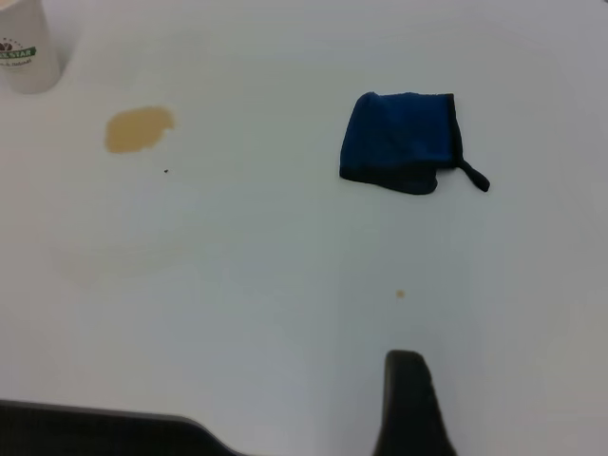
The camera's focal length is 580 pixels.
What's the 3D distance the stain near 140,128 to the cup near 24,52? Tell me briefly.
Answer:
Close to 13.7 cm.
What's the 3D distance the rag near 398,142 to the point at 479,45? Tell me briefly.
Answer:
Close to 19.8 cm.
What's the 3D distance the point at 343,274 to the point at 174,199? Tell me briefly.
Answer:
Close to 18.5 cm.
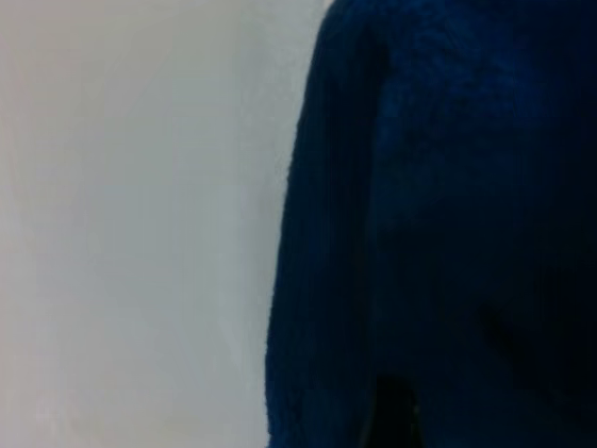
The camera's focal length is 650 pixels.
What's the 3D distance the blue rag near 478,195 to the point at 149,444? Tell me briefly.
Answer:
Close to 10.2 cm.
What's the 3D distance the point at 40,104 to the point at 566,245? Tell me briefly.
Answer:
Close to 11.6 cm.
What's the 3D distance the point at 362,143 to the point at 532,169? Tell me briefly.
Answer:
Close to 3.4 cm.
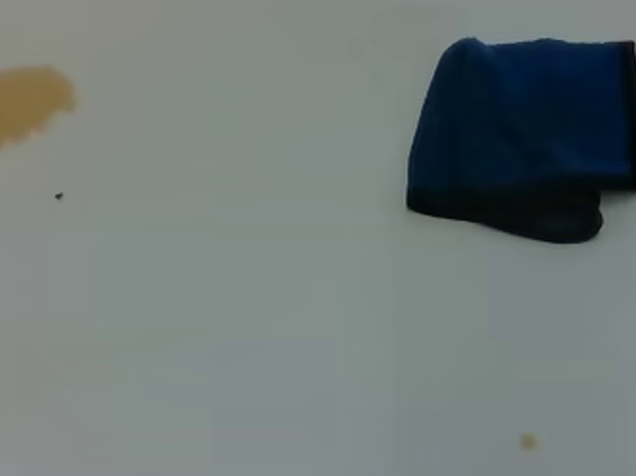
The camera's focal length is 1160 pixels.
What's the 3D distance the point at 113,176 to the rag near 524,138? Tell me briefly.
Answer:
Close to 21.3 cm.
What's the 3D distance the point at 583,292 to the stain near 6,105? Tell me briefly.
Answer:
Close to 31.9 cm.
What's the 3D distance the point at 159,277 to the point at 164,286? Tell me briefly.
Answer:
Close to 0.6 cm.
